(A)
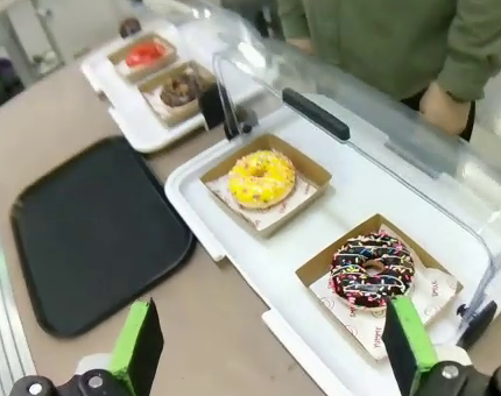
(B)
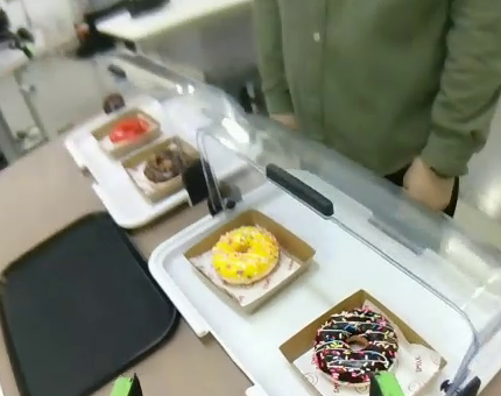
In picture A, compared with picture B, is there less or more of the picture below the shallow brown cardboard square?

more

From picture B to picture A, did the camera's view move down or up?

down

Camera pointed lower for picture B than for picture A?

no

